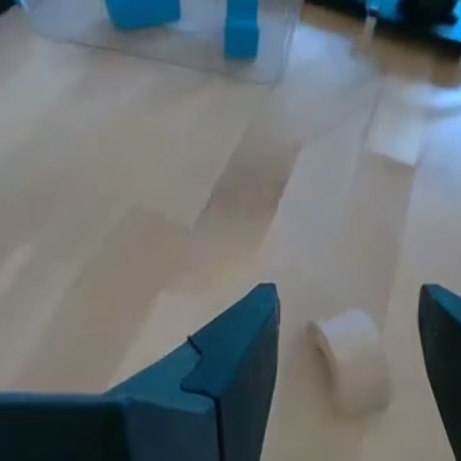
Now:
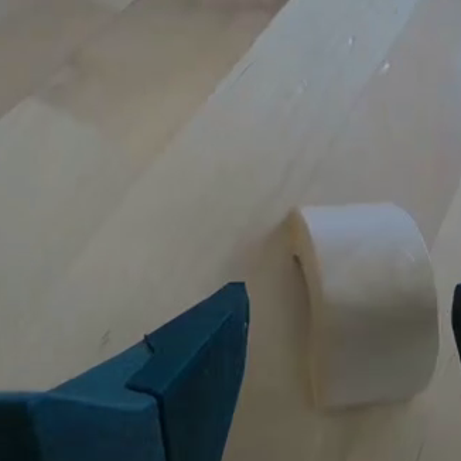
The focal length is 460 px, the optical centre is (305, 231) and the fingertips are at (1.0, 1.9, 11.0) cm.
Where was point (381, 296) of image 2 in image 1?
[362, 360]
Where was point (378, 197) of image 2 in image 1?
[350, 308]
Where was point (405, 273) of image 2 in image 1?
[371, 345]
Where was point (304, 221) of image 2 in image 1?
[319, 327]
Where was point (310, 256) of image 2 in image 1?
[326, 346]
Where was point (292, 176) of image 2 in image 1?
[303, 303]
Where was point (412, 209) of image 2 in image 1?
[369, 312]
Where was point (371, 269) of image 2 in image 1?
[355, 349]
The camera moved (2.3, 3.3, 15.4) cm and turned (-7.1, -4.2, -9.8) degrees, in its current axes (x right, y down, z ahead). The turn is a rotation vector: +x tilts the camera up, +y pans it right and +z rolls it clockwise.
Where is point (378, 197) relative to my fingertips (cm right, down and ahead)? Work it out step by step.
In image 1: (350, 308)
Lens distortion: small
Corrected for the turn = (350, 308) rotated by (7.1, 4.2, 9.8) degrees = (374, 260)
Parallax in y = 260 - 197 = 63 px
Pixels from centre = 260 - 231 = 29 px
Depth = (focal length * move down - pixels from centre * move ahead) / parallax = (460 * 3.3 - 29 * 15.4) / 63 = (1518 - 446.6) / 63 = 1071.4 / 63 = 17.0 cm
Right of the camera = (x - centre x) * depth / focal length = (378 - 305) * 17.0 / 460 = 2.7 cm
Down from the camera = (y - centre y) * depth / focal length = (197 - 231) * 17.0 / 460 = -1.3 cm
Offset = (right, down, depth) - fingertips = (2.7, -1.3, 17.0) - (1.0, 1.9, 11.0) = (1.7, -3.2, 6.0) cm
Would closing now pinch that exact spot? no
